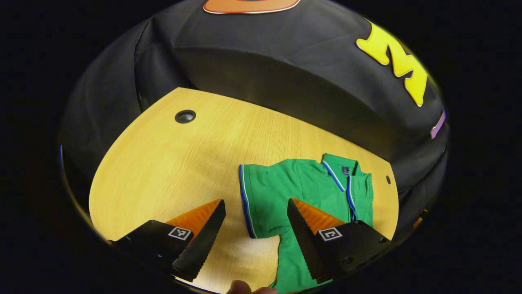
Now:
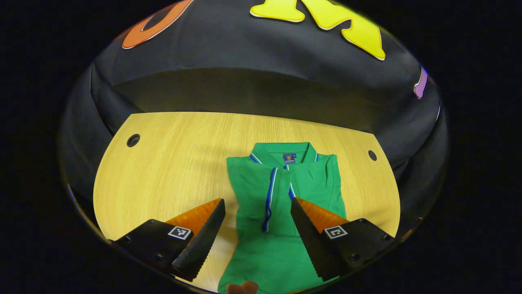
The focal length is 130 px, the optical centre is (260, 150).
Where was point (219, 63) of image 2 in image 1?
[321, 75]
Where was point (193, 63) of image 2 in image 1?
[298, 62]
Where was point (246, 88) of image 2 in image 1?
[329, 103]
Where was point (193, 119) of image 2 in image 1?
[264, 113]
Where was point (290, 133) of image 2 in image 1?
[343, 150]
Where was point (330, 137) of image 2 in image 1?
[366, 159]
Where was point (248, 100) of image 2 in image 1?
[323, 113]
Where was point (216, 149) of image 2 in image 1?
[294, 151]
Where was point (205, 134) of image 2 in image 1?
[281, 133]
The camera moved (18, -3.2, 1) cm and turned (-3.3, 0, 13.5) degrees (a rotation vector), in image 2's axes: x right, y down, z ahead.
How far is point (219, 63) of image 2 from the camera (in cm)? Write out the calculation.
In image 1: (321, 75)
Lens distortion: too large to triangulate
Depth by eye ≈ 21.3 cm
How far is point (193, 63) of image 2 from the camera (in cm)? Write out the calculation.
In image 1: (298, 62)
Lens distortion: too large to triangulate
Depth by eye ≈ 20.2 cm
